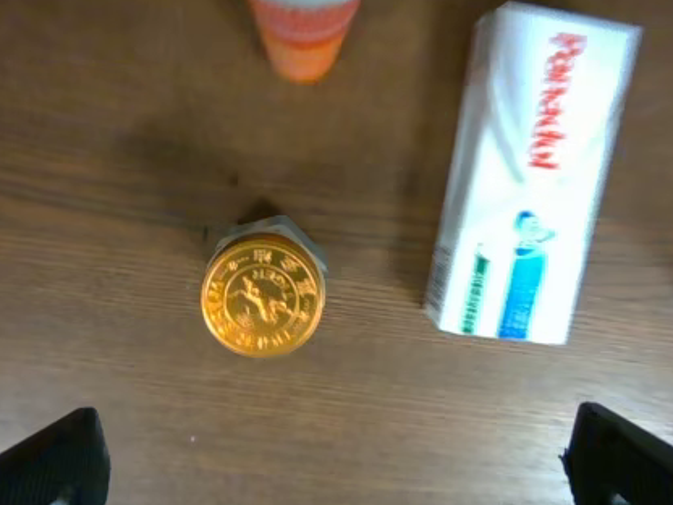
Vertical direction of the white Panadol box @ (552, 60) from the small gold-capped jar in the frame: up
To place the small gold-capped jar at the white Panadol box @ (552, 60), the robot would have to move it horizontally to the right in the image.
